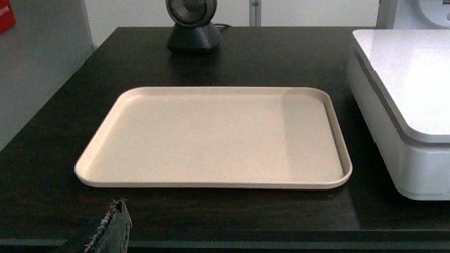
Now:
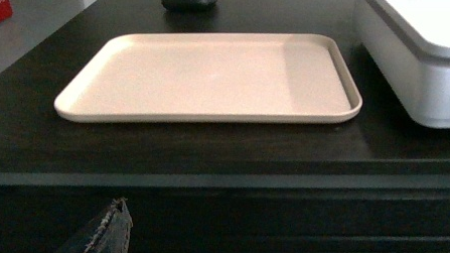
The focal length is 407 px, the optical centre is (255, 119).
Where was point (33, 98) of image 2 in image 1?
[53, 159]
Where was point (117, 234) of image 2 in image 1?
on the gripper
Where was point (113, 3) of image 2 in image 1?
[121, 43]
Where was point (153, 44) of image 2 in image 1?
[161, 96]
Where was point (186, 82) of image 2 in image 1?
[193, 140]
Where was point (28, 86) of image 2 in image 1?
[48, 144]
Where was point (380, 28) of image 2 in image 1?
[370, 94]
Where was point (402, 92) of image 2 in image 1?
[388, 162]
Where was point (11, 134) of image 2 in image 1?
[37, 200]
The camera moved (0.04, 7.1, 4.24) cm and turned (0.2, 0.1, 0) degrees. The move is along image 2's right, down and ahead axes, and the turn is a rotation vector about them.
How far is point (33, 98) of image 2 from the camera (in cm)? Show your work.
Same point in image 1: (53, 159)
Lens distortion: small
Without the rotation = (53, 159) rotated by (-0.2, -0.1, 0) degrees = (52, 160)
Disparity in y = 160 - 98 = 62 px
Pixels from centre = 160 - 119 = 41 px
Depth = (focal length × move down - pixels from centre × move ahead) / disparity = (407 × 7.1 - 41 × 4.24) / 62 = (2889.7 - 173.84) / 62 = 2715.86 / 62 = 43.8 cm
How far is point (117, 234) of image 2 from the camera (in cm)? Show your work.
Same point in image 1: it moves with the camera, so can't triangulate
Depth ≈ 9.3 cm
